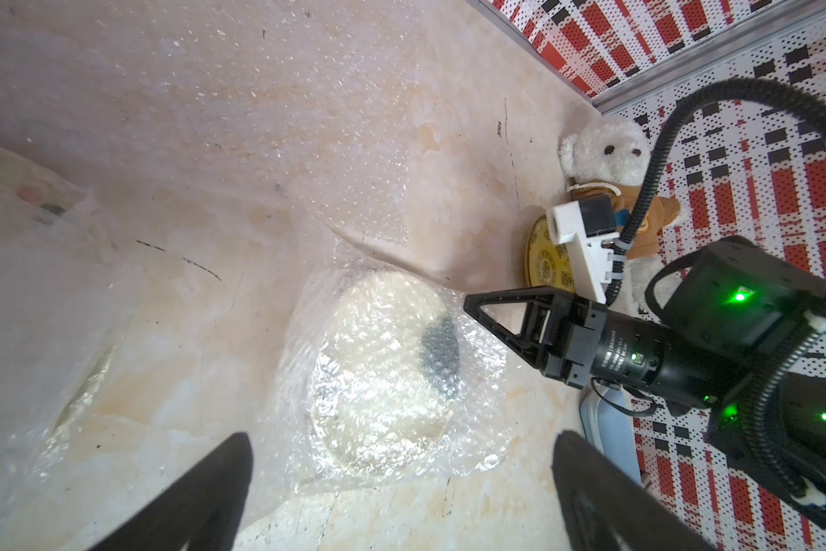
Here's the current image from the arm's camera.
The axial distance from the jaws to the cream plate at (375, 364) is 141 mm.
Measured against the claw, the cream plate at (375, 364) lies left.
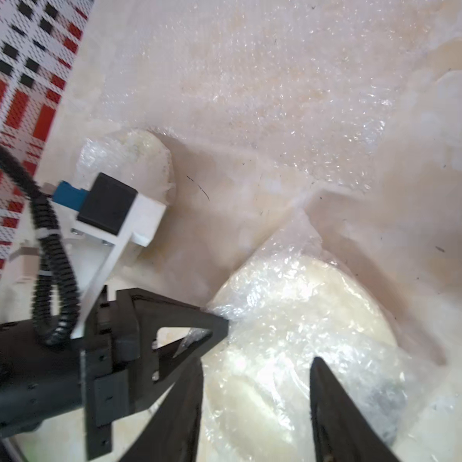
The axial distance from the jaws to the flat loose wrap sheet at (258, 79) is 265 mm.
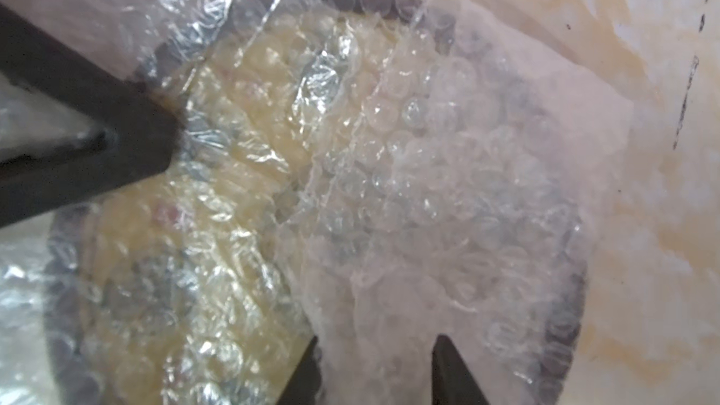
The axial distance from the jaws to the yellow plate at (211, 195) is 36 mm.
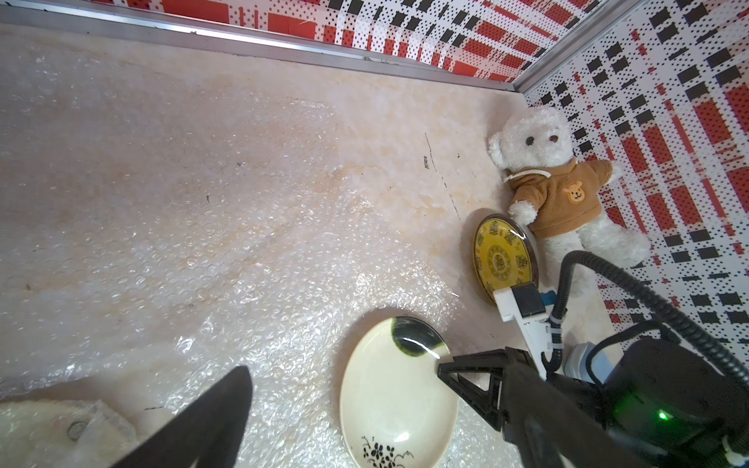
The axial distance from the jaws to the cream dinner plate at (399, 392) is 127 mm.
